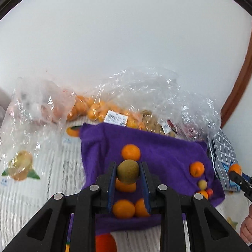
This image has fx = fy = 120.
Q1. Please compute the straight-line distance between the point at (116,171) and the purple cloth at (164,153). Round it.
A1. About 0.23 m

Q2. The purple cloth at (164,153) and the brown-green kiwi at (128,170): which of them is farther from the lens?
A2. The purple cloth

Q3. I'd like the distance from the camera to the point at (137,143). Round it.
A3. About 0.29 m

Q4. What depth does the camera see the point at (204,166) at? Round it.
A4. About 0.29 m

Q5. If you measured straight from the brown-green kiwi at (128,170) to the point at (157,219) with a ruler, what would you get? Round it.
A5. About 0.11 m

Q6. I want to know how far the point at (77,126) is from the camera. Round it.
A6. About 0.28 m

